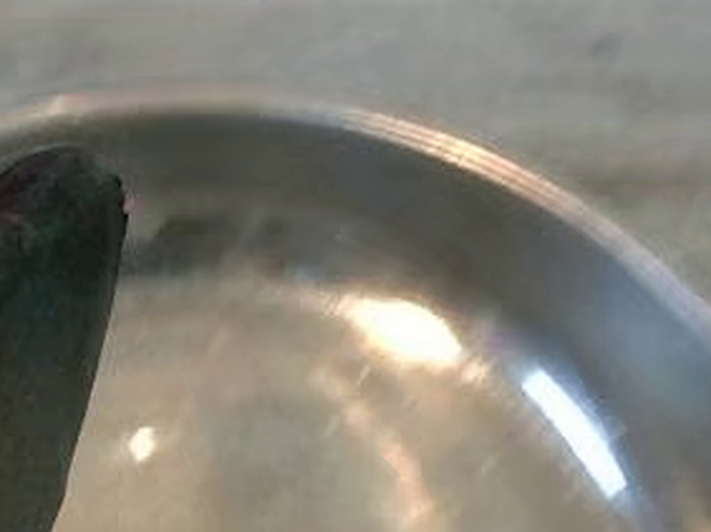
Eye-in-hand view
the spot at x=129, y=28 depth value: 0.218 m
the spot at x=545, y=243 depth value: 0.174 m
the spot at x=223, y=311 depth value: 0.169 m
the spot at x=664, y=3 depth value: 0.240 m
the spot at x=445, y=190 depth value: 0.174 m
